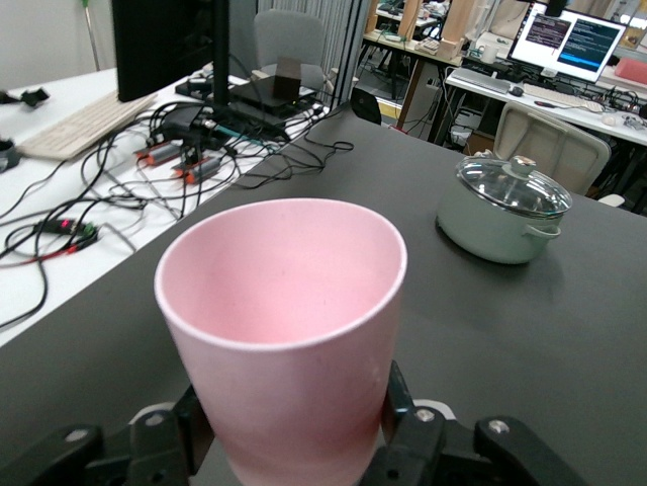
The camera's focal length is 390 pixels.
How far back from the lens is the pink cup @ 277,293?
15.5 cm from the camera.
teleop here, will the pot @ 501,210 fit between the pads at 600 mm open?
Yes
